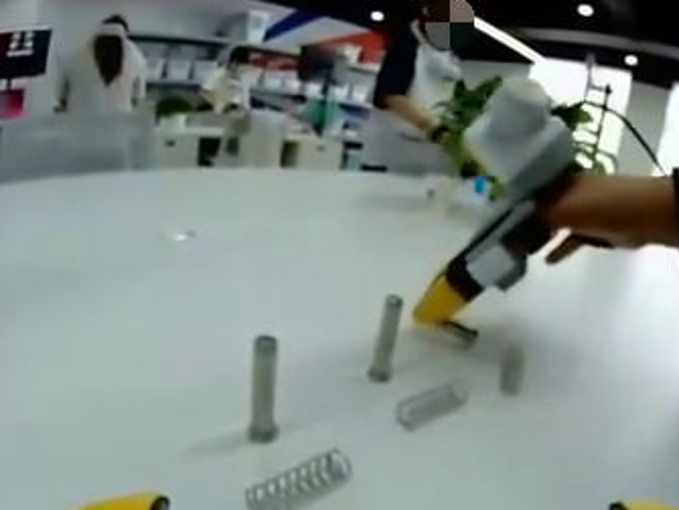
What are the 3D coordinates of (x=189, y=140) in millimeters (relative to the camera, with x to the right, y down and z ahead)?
(-1033, -791, 2745)

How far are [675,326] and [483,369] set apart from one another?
1.278 ft

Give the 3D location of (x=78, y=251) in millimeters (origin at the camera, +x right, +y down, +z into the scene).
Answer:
(-307, -12, 437)

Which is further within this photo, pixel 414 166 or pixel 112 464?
pixel 414 166

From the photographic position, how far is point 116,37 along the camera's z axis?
191.4cm

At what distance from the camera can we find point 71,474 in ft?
0.524

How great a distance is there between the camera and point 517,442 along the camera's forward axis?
0.740ft

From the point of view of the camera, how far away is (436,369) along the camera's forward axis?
0.302 meters

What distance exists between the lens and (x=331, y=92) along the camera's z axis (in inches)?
166.75

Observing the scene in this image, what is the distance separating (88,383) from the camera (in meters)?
0.229

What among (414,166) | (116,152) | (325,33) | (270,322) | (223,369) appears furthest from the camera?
(325,33)

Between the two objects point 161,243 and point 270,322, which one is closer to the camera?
point 270,322

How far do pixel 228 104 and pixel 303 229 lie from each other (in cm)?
326.8

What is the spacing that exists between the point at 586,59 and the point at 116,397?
557.2 centimetres

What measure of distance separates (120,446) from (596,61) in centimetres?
560.3

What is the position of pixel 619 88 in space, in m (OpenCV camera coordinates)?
(3.113, -2.061, 3.928)

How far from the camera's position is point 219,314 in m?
0.343

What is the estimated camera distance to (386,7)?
15.788 feet

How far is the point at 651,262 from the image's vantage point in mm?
894

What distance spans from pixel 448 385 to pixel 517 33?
5.553m

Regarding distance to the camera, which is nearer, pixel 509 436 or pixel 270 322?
pixel 509 436

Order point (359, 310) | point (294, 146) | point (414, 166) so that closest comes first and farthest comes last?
point (359, 310)
point (414, 166)
point (294, 146)

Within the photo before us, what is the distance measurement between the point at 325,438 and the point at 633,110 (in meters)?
5.178
